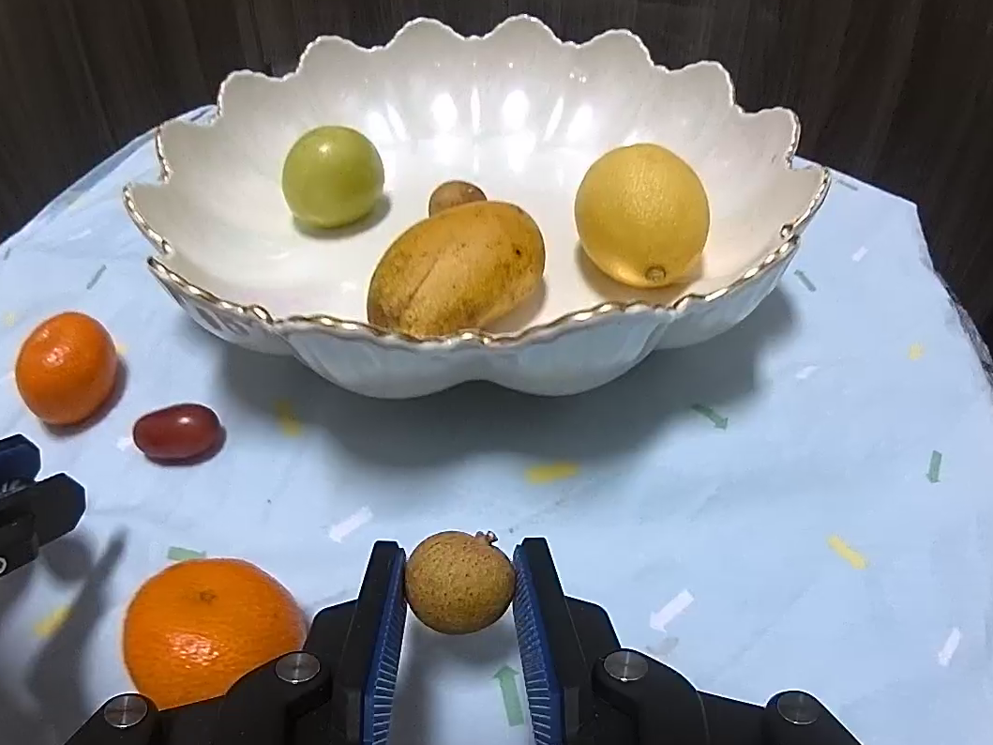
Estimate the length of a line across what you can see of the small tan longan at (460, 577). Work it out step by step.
Physical size ~ 2.1 cm
Endpoints: (460, 531), (460, 634)
Size in pixels = 634 - 531 = 103 px
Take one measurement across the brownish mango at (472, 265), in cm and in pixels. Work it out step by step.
Physical size ~ 6.2 cm
Endpoints: (370, 284), (545, 252)
Size in pixels = sqrt((545 - 370)**2 + (284 - 252)**2) = 178 px
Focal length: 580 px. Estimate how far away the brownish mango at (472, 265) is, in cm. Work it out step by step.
Distance from the camera = focal length * physical size / size in pixels = 580 * 6.2 / 178 = 20.2 cm
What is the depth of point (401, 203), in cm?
27.1
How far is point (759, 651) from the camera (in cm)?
13.2
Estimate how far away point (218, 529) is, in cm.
16.8
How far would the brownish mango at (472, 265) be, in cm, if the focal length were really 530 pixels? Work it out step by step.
Distance from the camera = focal length * physical size / size in pixels = 530 * 6.2 / 178 = 18.5 cm
